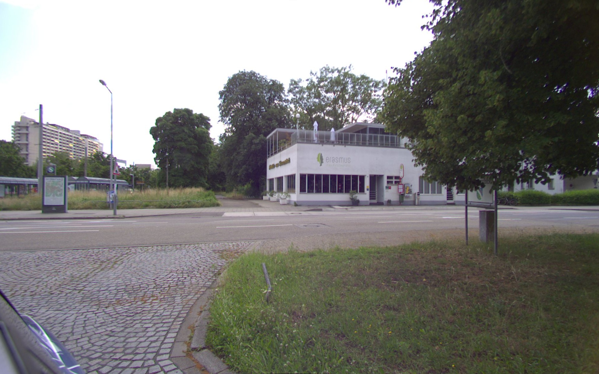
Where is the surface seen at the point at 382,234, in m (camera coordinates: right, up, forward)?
(2.87, -1.56, 10.21)

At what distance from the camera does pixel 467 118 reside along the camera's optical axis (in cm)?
460

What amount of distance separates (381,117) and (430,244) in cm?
353

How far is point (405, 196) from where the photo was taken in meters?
27.1

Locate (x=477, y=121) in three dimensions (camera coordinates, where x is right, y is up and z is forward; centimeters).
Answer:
(282, 97, 480)

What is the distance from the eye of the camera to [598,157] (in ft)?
19.5

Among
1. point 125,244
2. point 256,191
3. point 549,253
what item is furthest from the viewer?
point 256,191

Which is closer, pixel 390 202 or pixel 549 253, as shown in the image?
pixel 549 253

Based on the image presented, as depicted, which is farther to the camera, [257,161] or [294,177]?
[257,161]

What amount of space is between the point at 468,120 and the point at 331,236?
5.97 meters

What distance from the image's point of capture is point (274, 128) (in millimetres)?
39020

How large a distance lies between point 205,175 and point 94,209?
2020 inches

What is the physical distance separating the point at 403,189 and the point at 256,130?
21265 millimetres

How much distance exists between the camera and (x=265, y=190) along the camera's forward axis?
1473 inches

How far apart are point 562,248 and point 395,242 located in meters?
3.62

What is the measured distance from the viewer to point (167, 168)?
66.9 metres

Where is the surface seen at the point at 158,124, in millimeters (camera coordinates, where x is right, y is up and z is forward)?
(-29242, 12731, 66453)

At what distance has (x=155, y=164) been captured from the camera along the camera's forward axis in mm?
66437

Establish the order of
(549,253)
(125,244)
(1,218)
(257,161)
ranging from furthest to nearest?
(257,161) → (1,218) → (125,244) → (549,253)

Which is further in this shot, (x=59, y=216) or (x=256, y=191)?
(x=256, y=191)

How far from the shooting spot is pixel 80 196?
30.0 metres

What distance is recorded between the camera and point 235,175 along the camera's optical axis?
1555 inches

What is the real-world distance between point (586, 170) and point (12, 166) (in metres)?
101
